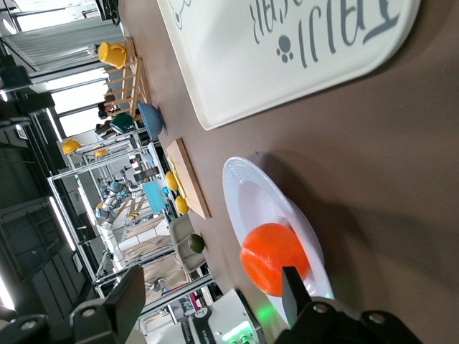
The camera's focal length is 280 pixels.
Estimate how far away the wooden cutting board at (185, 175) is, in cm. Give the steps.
Real size ≈ 23.4 cm
Edge pixels: (173, 143), (201, 216)
Apparent size = √((201 − 173)² + (216 − 143)²) = 78 px
Distance from the camera = focal length × real size / apparent size = 280 × 23.4 / 78 = 84.0 cm
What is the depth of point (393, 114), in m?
0.146
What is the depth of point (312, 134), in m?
0.217
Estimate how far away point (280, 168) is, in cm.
28.5
